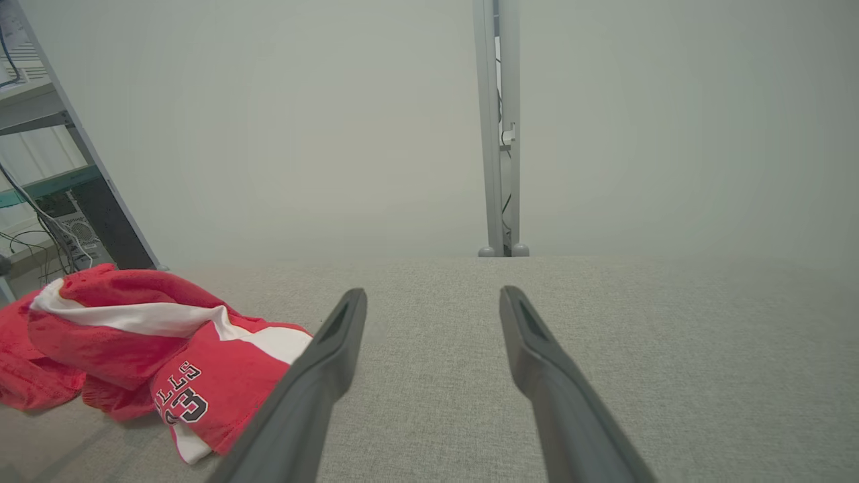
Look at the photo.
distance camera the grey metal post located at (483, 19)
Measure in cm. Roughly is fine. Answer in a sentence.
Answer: That's 56 centimetres.
